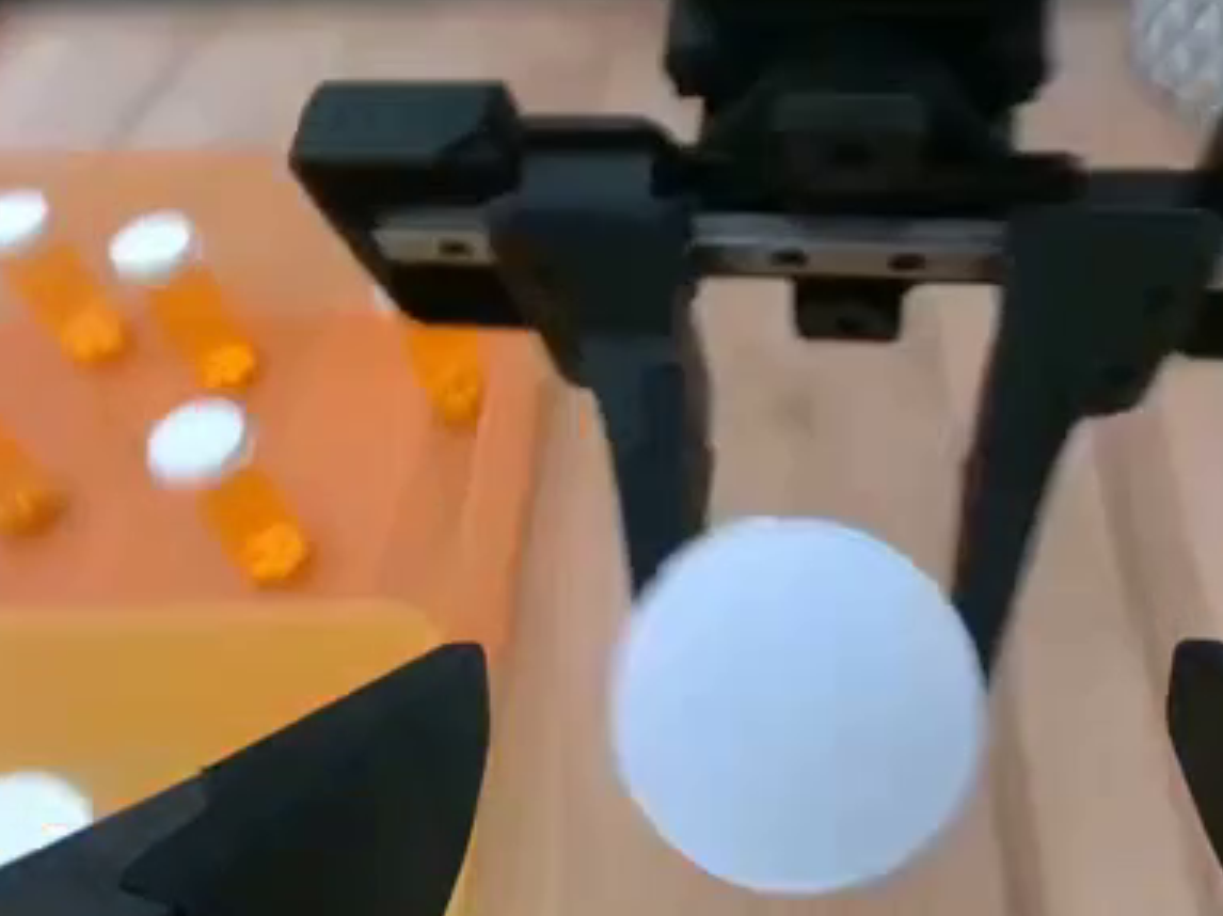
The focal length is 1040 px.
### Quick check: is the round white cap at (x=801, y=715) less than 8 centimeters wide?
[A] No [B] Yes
B

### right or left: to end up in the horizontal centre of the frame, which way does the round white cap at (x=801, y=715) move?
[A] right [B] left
B

